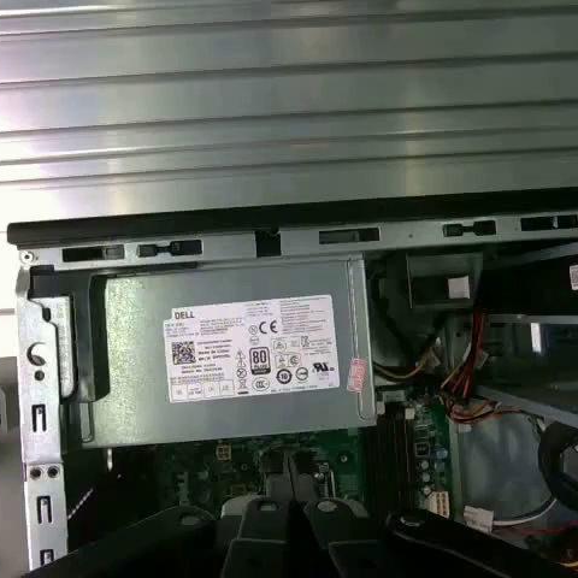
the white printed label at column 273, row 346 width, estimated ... 4.1 centimetres.
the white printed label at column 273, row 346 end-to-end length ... 7.7 centimetres.
